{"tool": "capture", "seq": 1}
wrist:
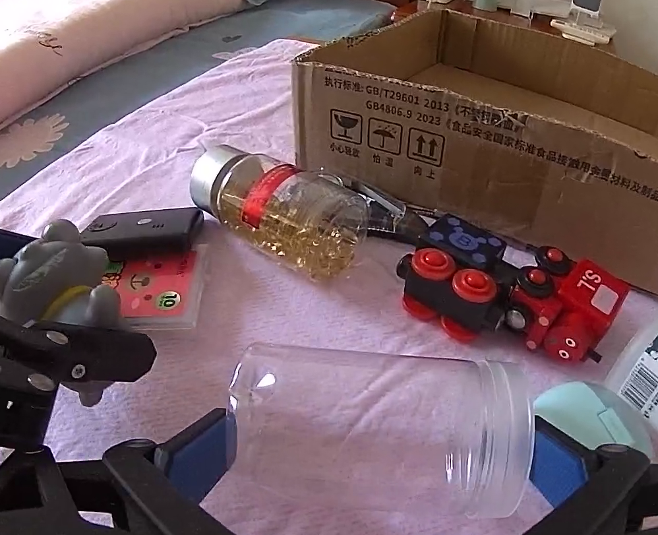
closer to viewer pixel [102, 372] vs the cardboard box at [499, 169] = pixel [102, 372]
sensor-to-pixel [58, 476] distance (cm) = 7.3
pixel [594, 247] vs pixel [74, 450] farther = pixel [594, 247]
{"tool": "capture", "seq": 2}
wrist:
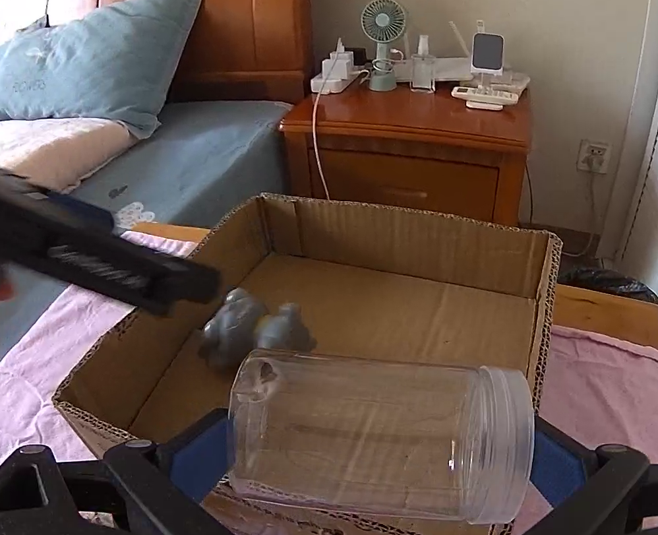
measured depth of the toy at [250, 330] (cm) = 31.5
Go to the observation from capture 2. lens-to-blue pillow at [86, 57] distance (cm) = 95.8
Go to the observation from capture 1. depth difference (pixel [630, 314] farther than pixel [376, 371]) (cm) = 7.8
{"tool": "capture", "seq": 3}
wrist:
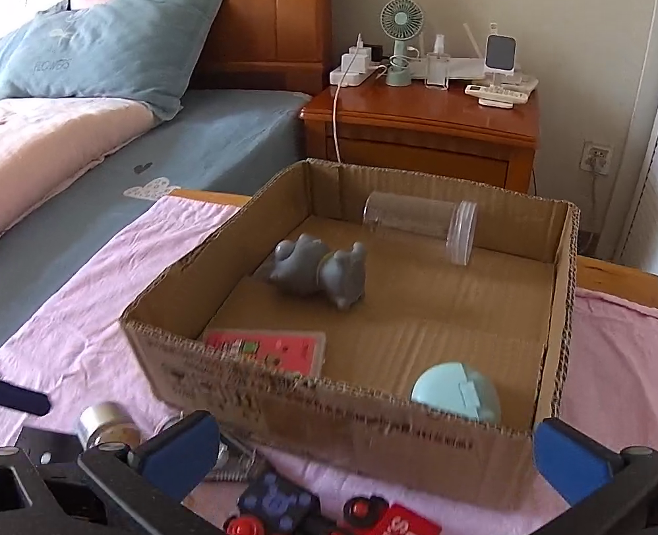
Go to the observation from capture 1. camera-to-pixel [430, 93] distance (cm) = 23.2
